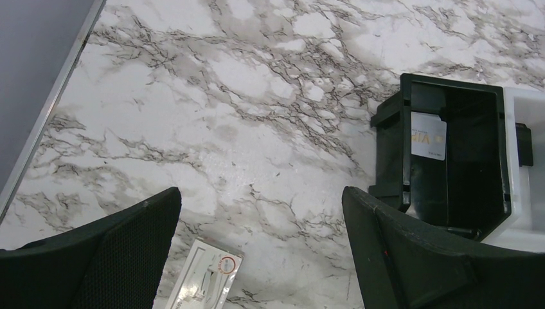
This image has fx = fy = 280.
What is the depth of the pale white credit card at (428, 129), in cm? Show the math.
Real size ≈ 5.9 cm
Edges: (428, 114), (428, 157)
Size in pixels = 157 − 114 = 43 px
Distance from the camera = focal length × real size / size in pixels = 280 × 5.9 / 43 = 38.4 cm
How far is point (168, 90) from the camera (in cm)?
34.3
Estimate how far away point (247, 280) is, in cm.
31.7
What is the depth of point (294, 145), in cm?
35.0
